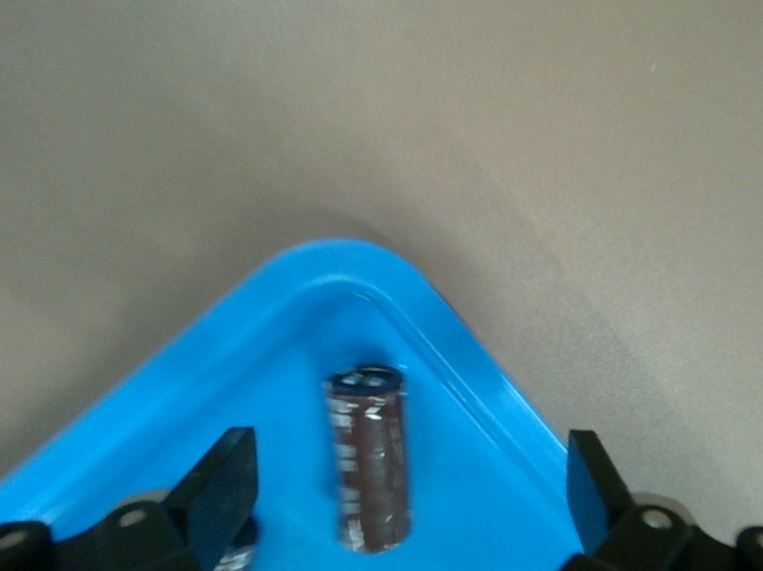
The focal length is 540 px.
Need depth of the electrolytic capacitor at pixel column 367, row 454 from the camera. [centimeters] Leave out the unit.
18.3
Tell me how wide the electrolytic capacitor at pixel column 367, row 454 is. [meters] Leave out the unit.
0.024
